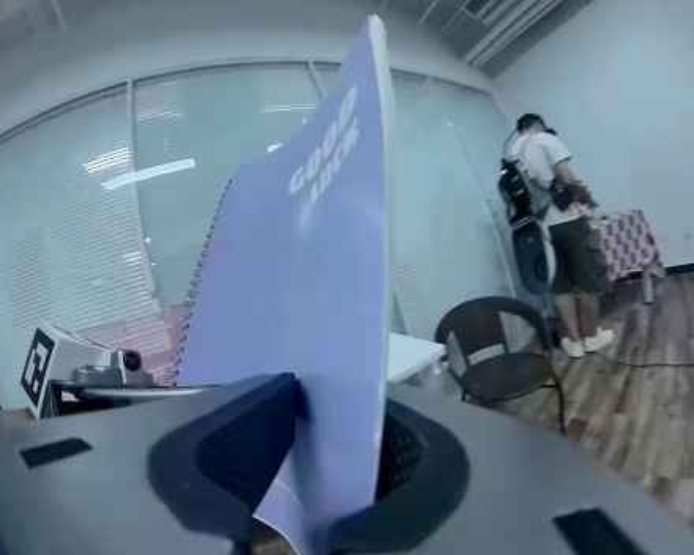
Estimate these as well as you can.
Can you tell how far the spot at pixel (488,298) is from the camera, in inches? 48.3 inches
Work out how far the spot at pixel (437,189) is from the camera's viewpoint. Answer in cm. 147.5 centimetres
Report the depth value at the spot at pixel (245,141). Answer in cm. 100.2 centimetres
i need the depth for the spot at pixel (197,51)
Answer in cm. 88.3 centimetres
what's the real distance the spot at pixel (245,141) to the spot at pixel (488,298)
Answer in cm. 151.1 centimetres
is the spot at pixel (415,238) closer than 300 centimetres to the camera Yes
